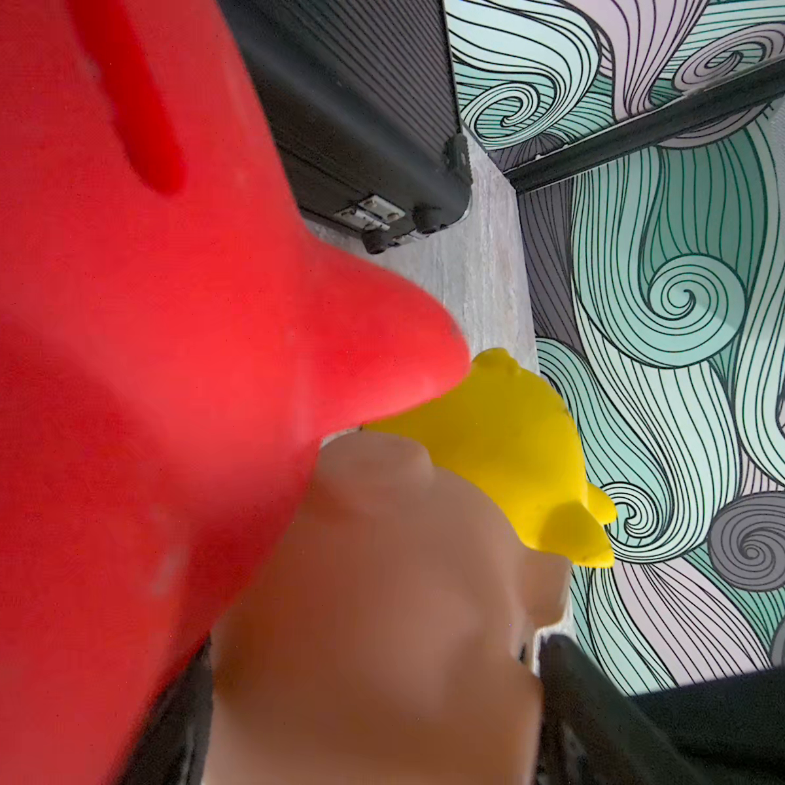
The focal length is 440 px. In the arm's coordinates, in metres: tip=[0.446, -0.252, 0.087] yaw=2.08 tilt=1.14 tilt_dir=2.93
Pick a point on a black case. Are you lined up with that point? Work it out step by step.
Black case: at (349, 63)
Going straight down, the gripper lands at: (369, 649)
Error right in the picture ≈ 0.007 m, ignoring height (the point only appears left of the landing spot because of the viewpoint)
Error up in the picture ≈ 0.172 m
Picture right, in the arm's axes = (cos(yaw), sin(yaw)) = (cos(2.08), sin(2.08)) = (-0.487, 0.873)
Picture up, in the arm's axes = (-sin(yaw), cos(yaw)) = (-0.873, -0.487)
Move = error right × picture right + error up × picture up = 0.007 × (-0.487, 0.873) + 0.172 × (-0.873, -0.487) = (-0.154, -0.078) m
New position = tip + move = (0.446, -0.252) + (-0.154, -0.078) = (0.292, -0.330) m
Length of the move = √((-0.154)² + (-0.078)²) = 0.173 m
Lined up (within 0.02 m)? 0.173 ≥ 0.02, so no
